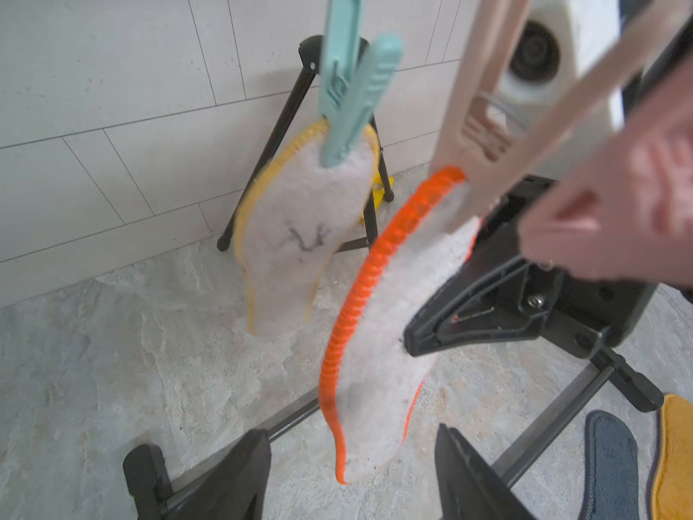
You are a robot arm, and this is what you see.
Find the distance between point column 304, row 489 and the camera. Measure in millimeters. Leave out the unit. 309
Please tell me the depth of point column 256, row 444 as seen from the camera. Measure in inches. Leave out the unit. 3
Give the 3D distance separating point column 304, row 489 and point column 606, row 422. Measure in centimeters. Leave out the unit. 40
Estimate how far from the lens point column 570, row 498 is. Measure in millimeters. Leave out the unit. 326
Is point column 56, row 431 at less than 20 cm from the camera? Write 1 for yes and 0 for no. 0
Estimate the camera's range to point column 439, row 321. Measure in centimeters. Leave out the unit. 12
